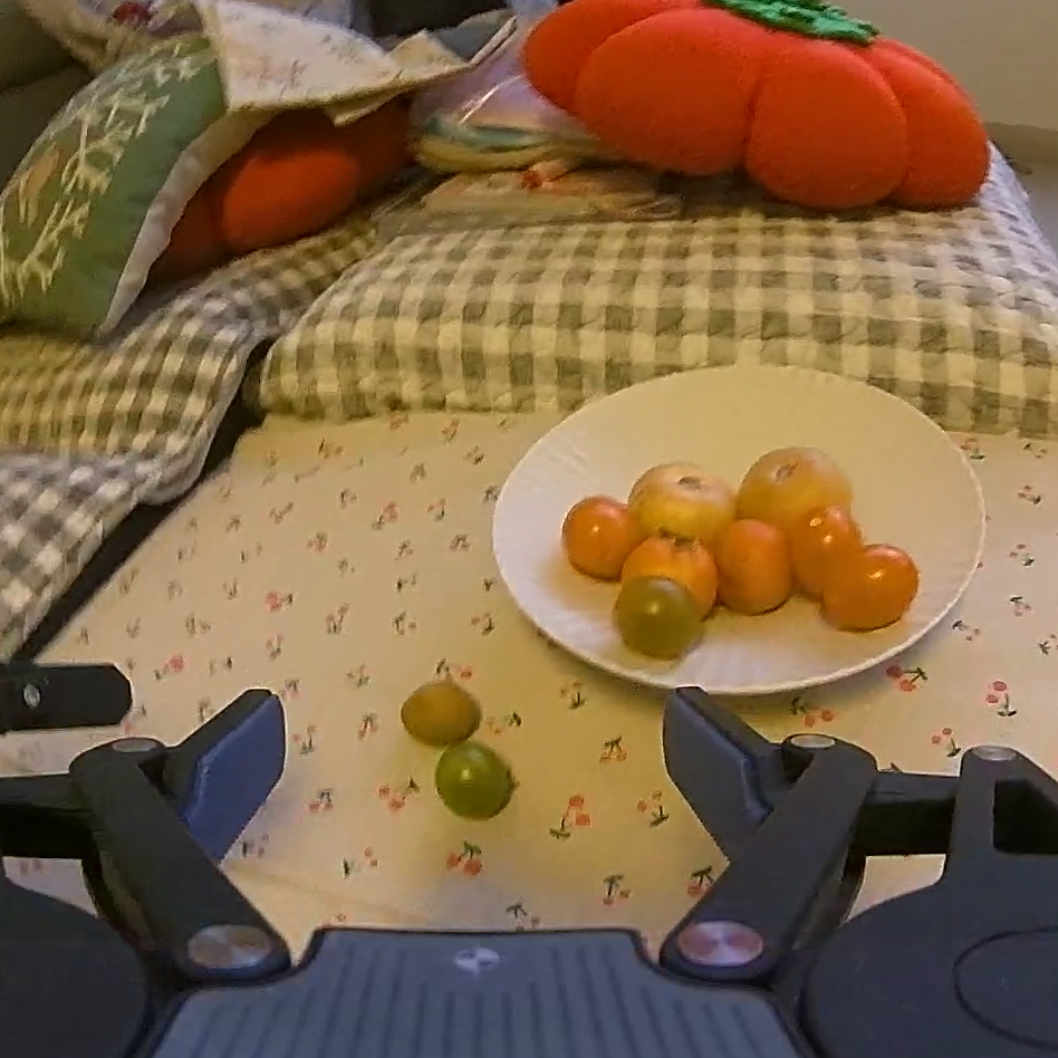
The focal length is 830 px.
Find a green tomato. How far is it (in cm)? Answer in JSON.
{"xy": [656, 611], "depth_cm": 28.9}
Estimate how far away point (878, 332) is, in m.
0.41
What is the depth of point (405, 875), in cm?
28.5
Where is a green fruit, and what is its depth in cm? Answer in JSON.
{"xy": [477, 782], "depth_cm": 29.1}
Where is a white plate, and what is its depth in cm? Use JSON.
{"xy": [916, 494], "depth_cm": 32.9}
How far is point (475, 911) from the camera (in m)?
0.27
